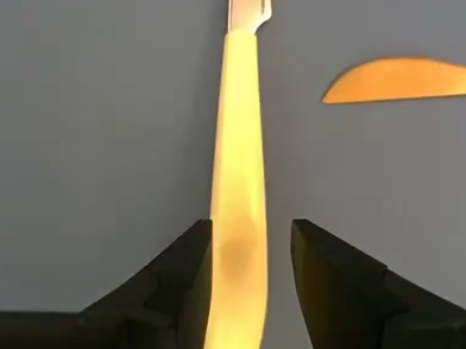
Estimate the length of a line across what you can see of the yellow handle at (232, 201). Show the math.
Physical span ≈ 1.7 cm
Edge pixels: (212, 201), (264, 203)
Apparent span = √((264 − 212)² + (203 − 201)²) = 52 px
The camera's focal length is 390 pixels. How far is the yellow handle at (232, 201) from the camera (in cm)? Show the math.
Depth = focal length × physical span ÷ apparent span = 390 × 1.7 ÷ 52 = 12.8 cm
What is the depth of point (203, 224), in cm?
10.1
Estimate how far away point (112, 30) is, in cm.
12.9
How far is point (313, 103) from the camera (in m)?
0.139
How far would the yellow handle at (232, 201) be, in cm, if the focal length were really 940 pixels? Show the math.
Depth = focal length × physical span ÷ apparent span = 940 × 1.7 ÷ 52 = 30.7 cm
